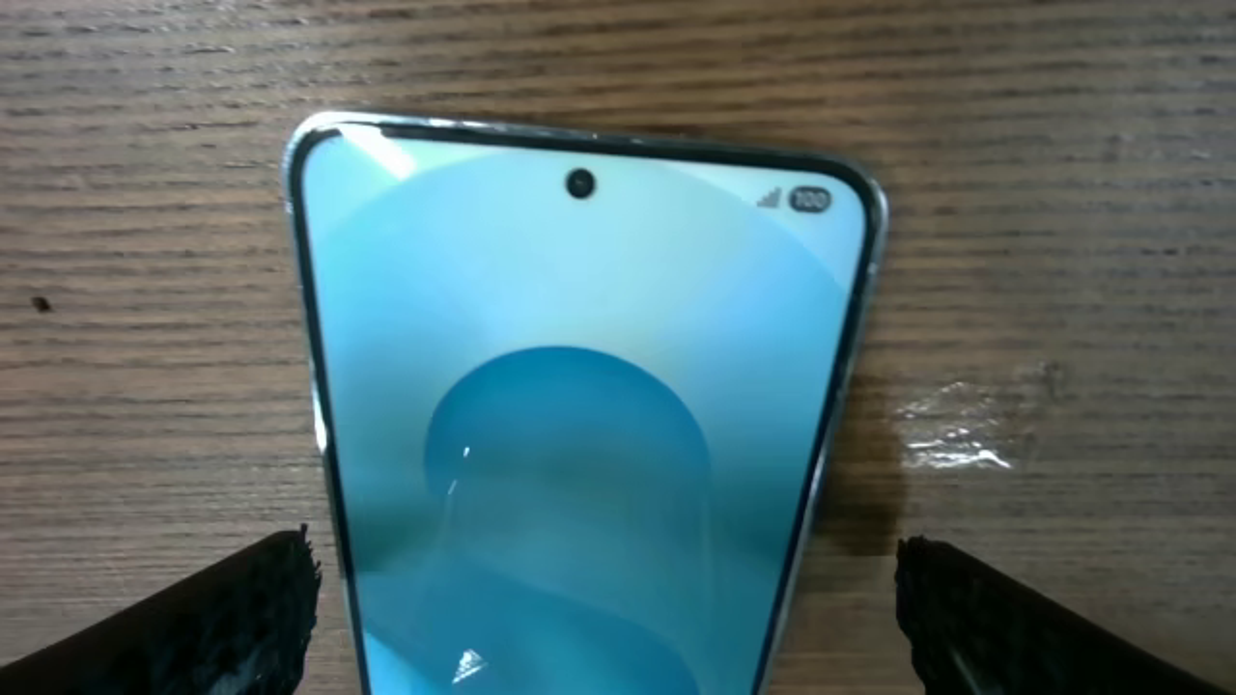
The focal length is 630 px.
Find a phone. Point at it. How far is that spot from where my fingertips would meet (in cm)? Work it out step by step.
Where the fingertips would meet: pixel (613, 570), depth ~ 9.5 cm
Phone: pixel (586, 292), depth ~ 7.9 cm
Forward = object depth - fingertip depth = 7.9 - 9.5 = -1.6 cm
Right of the fingertips ~ -0.3 cm
Down from the fingertips ~ -4.1 cm
Straight-line distance = sqrt(forward**2 + right**2 + down**2) = sqrt((-1.6)**2 + (-0.3)**2 + (-4.1)**2) = 4.4 cm
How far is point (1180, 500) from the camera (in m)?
0.10
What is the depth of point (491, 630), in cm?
10.3
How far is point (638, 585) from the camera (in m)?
0.10
